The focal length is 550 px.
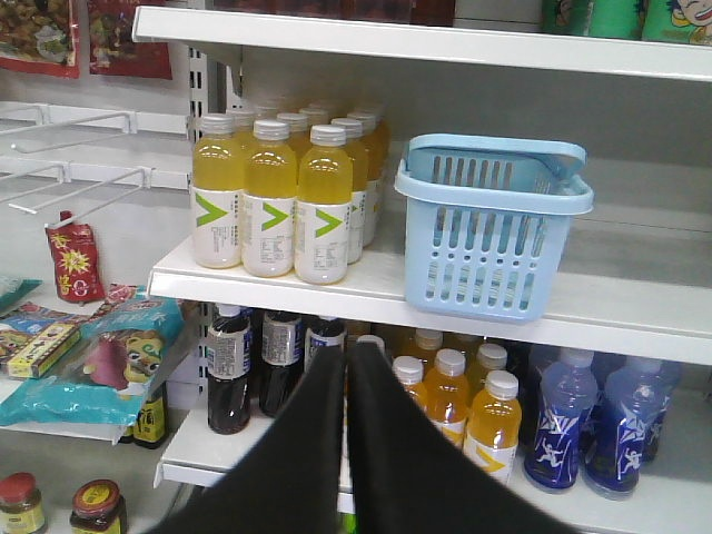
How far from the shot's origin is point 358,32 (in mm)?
539

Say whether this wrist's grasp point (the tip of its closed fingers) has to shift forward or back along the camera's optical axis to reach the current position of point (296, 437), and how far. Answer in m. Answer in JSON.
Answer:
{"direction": "back", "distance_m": 0.041}

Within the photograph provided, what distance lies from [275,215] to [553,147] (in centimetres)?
30.5

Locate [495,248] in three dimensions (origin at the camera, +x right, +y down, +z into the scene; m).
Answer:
(0.158, 0.003, 0.564)

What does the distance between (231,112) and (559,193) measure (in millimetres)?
397

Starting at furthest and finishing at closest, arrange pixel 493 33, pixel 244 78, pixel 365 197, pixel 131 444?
pixel 131 444
pixel 244 78
pixel 365 197
pixel 493 33

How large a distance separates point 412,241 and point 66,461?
2.972ft

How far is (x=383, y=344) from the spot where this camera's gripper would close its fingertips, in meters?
0.660

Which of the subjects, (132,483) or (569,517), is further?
(132,483)

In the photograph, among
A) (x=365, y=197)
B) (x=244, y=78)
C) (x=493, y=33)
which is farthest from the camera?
(x=244, y=78)

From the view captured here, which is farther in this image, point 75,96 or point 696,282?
point 75,96

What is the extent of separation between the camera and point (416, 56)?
1.762 feet

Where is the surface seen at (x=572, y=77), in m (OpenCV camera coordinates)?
(0.351, -0.257, 0.841)

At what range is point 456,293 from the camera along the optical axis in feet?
1.949

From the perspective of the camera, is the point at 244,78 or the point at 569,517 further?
the point at 244,78

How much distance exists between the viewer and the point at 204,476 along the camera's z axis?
2.554 ft

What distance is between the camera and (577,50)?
1.692 ft

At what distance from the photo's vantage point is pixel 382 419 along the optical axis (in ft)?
0.279

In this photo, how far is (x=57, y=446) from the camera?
112.8 cm

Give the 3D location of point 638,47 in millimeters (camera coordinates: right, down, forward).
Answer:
(272, -183, 506)

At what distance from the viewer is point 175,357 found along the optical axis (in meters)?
0.947

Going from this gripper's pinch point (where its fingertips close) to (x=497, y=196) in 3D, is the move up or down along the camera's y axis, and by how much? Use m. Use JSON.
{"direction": "up", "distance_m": 0.078}

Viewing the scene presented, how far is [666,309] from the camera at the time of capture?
2.169ft

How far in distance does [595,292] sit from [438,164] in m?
0.254

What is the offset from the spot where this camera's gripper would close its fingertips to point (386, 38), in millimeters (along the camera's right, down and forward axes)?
(43, -234, 418)

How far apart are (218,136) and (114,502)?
2.076ft

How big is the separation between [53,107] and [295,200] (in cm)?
55.6
